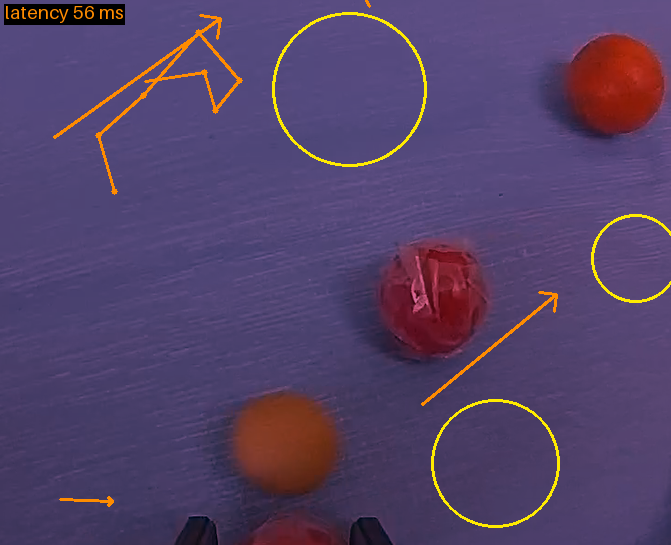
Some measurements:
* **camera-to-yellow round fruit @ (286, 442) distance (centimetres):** 15.9
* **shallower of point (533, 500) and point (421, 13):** point (533, 500)
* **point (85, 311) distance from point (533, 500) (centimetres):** 13.3
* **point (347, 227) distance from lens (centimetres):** 20.4
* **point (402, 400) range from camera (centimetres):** 18.0
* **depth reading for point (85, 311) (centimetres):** 18.3
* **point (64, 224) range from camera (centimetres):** 19.6
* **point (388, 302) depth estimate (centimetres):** 18.0
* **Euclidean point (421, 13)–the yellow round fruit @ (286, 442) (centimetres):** 17.8
